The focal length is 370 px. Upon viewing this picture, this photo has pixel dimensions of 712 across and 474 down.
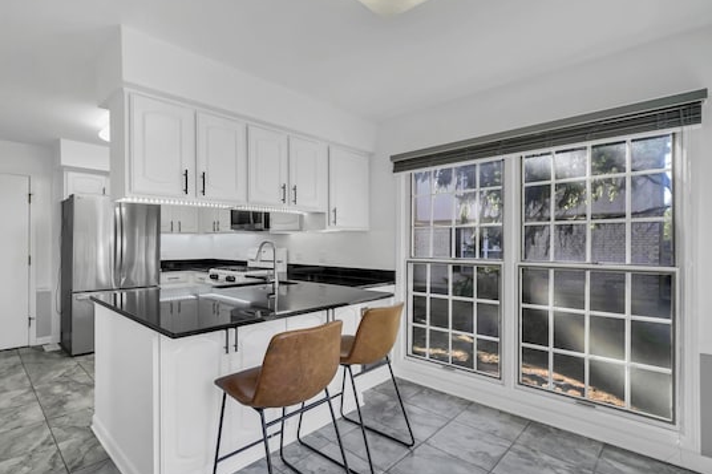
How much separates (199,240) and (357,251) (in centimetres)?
297

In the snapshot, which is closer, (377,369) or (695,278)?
(695,278)

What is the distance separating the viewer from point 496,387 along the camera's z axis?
9.79 ft

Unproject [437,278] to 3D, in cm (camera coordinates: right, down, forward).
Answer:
(72, 38, 342)

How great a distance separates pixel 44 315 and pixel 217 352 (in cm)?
388

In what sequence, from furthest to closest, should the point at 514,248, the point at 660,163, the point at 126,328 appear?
the point at 514,248
the point at 660,163
the point at 126,328

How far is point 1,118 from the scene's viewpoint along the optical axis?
333 cm

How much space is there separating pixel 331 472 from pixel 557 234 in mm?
2203

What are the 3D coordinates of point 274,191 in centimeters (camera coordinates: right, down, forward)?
(-67, -36, 298)

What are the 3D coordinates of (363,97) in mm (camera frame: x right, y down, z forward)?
(50, -1169, 3164)

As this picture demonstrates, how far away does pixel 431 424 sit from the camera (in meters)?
2.65

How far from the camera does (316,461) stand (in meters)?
2.13

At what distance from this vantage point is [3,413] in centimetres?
253

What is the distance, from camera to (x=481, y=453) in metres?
2.31

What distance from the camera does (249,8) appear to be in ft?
6.23

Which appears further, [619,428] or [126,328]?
[619,428]

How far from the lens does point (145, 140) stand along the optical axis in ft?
7.20

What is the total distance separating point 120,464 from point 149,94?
84.4 inches

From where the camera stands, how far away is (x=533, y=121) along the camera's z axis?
284 centimetres

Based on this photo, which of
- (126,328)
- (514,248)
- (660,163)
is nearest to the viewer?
(126,328)

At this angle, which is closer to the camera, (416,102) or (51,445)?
(51,445)

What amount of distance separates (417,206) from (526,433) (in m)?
2.00

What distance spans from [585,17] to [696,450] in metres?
2.48
